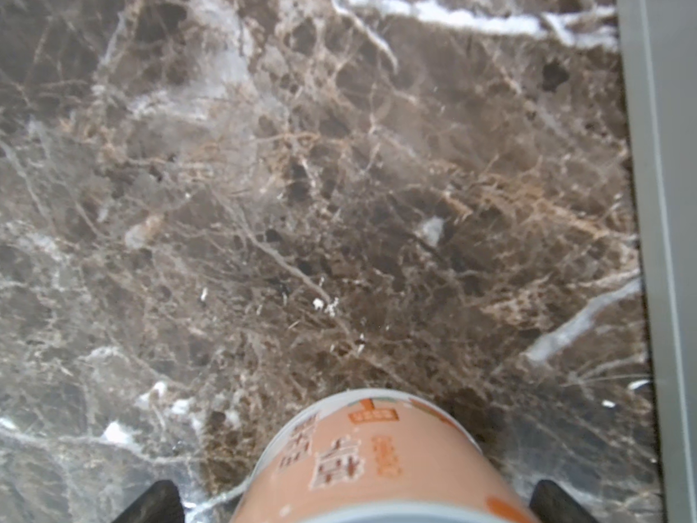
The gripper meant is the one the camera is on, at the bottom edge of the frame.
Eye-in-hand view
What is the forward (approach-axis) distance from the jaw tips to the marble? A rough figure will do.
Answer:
5 centimetres
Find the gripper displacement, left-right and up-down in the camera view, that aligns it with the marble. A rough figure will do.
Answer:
Left by 4 centimetres, then up by 6 centimetres
